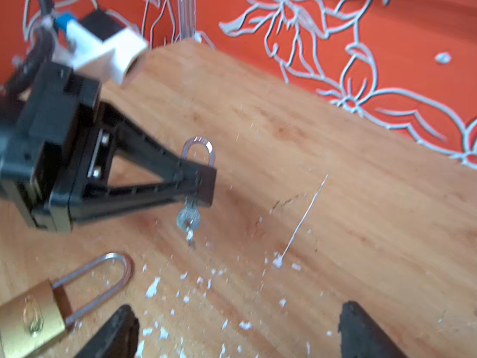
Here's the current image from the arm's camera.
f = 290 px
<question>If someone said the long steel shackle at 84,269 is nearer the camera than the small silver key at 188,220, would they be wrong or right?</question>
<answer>wrong</answer>
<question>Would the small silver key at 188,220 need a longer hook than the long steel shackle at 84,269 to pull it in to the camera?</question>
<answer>no</answer>
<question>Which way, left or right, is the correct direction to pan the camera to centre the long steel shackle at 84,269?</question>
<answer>left</answer>
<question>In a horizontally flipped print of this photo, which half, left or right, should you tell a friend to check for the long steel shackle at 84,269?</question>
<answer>right</answer>
